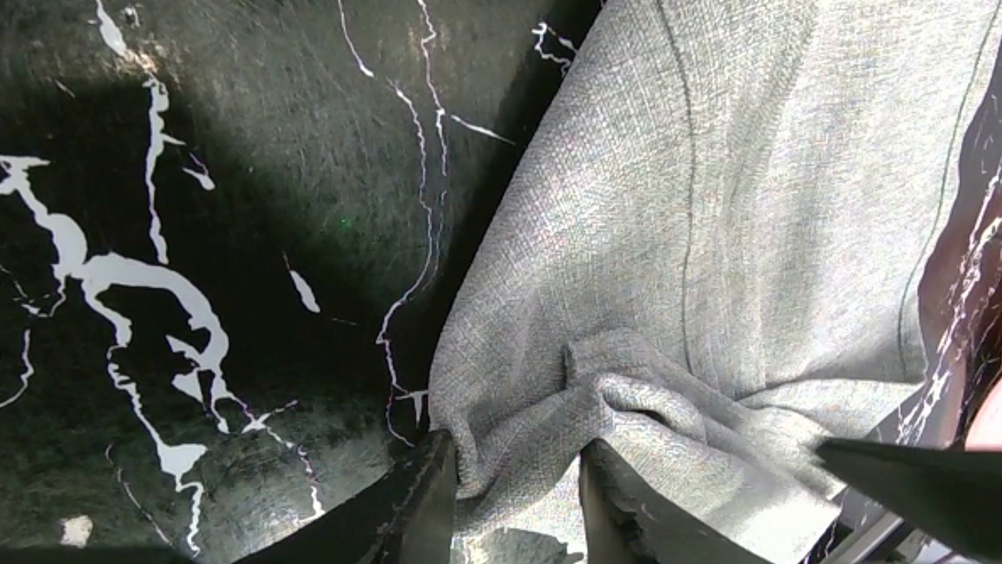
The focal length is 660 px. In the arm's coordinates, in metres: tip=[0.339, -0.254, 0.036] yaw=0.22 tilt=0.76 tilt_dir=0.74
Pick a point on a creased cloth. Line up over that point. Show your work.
Creased cloth: pixel (688, 293)
Going straight down, the gripper lands at: (474, 408)
Error right in the picture ≈ 0.084 m
Error up in the picture ≈ 0.007 m
Picture right, in the arm's axes = (cos(yaw), sin(yaw)) = (cos(0.22), sin(0.22)) = (0.976, 0.218)
Picture up, in the arm's axes = (-sin(yaw), cos(yaw)) = (-0.218, 0.976)
Move = error right × picture right + error up × picture up = 0.084 × (0.976, 0.218) + 0.007 × (-0.218, 0.976) = (0.080, 0.025) m
New position = tip + move = (0.339, -0.254) + (0.080, 0.025) = (0.419, -0.229) m
Distance to move = √(0.080² + 0.025²) = 0.084 m
Lined up already (within 0.02 m)? 0.084 ≥ 0.02, so no
